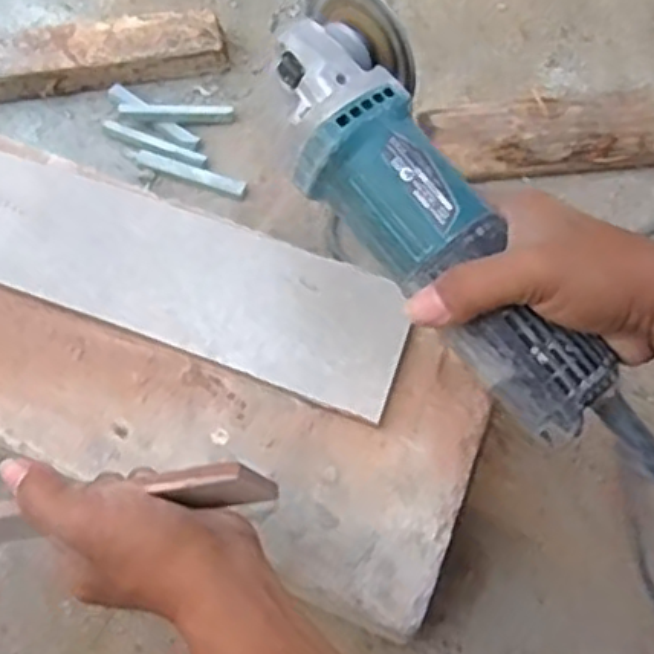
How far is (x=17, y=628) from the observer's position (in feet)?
2.037

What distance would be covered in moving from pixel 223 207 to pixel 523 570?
35.7cm

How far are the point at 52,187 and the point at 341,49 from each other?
0.875ft

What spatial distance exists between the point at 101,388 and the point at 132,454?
1.90 inches

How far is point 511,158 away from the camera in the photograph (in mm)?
719

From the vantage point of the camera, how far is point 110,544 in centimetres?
40.9

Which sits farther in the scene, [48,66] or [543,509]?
[48,66]

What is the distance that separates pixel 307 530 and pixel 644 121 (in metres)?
0.431

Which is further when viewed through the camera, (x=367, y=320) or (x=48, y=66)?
(x=48, y=66)

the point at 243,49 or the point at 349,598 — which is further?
the point at 243,49

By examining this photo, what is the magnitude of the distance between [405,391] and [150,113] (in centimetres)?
34.8

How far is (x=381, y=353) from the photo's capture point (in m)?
0.565

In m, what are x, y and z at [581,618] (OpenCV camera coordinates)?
(0.167, 0.188, 0.625)

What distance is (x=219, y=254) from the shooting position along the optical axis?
591 mm

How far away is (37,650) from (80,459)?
0.155 m

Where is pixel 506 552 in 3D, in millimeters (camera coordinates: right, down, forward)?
(122, 151, 639)

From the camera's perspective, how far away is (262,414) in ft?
1.850

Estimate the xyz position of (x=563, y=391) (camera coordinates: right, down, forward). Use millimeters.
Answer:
(108, 28, 416)

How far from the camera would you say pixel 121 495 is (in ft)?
1.382

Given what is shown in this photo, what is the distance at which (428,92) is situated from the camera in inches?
30.54

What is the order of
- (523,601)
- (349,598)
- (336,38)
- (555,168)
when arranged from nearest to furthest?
(336,38)
(349,598)
(523,601)
(555,168)

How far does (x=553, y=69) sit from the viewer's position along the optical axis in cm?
77.7

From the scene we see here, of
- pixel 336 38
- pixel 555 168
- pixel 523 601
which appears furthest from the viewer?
pixel 555 168
